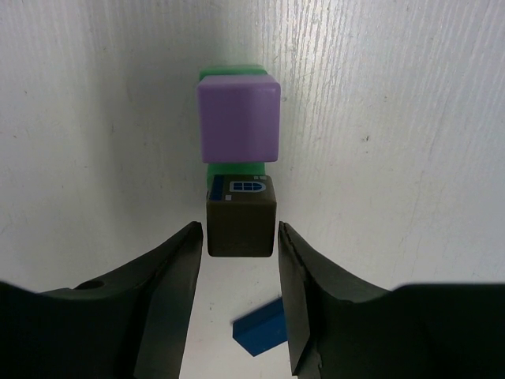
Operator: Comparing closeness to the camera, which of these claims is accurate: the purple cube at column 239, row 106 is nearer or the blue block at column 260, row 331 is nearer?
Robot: the purple cube is nearer
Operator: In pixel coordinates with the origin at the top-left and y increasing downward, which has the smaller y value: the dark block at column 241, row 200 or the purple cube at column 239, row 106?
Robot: the purple cube
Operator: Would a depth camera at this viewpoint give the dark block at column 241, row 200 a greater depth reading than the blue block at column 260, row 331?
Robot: no
